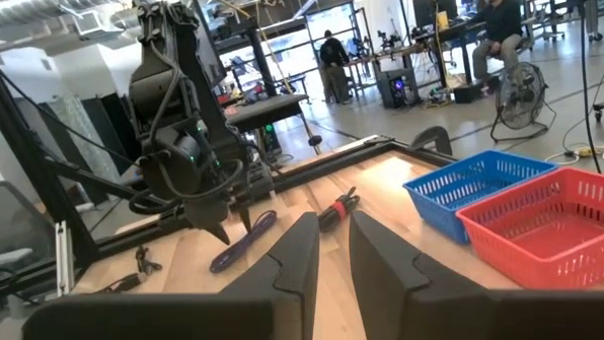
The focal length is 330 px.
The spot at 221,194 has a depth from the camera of 43.1 centimeters.
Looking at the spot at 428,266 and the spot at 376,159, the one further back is the spot at 376,159.
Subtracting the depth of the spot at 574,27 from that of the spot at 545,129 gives -193.8 centimeters.
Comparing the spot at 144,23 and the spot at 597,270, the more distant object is the spot at 144,23.
